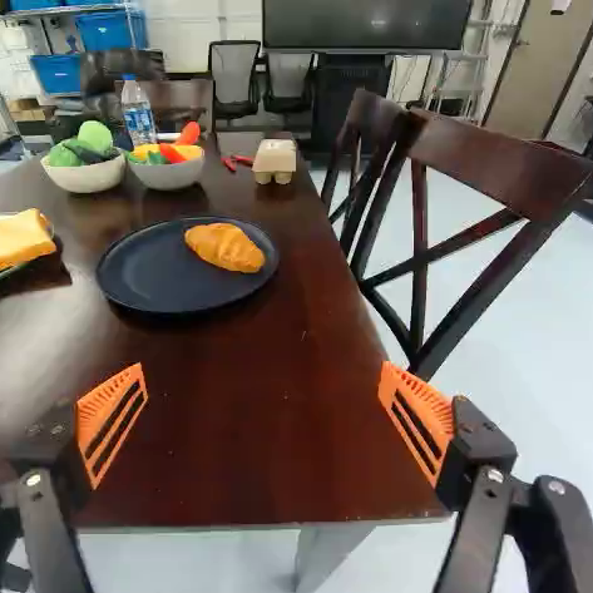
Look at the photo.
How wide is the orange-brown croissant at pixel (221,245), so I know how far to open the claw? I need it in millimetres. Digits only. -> 63
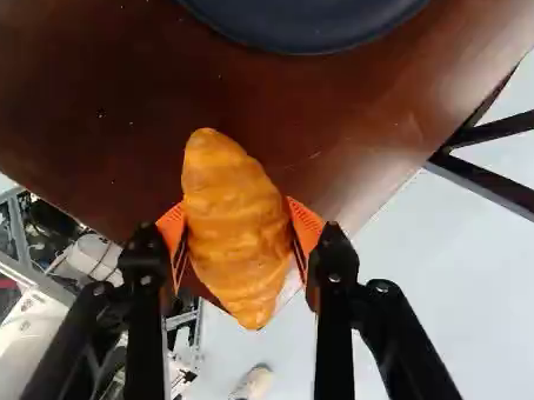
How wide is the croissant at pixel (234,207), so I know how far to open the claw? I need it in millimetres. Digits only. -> 56
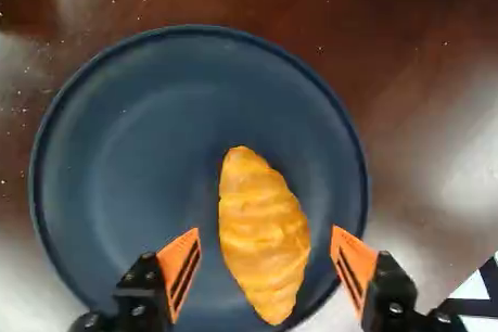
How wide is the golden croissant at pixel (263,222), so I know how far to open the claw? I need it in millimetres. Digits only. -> 63
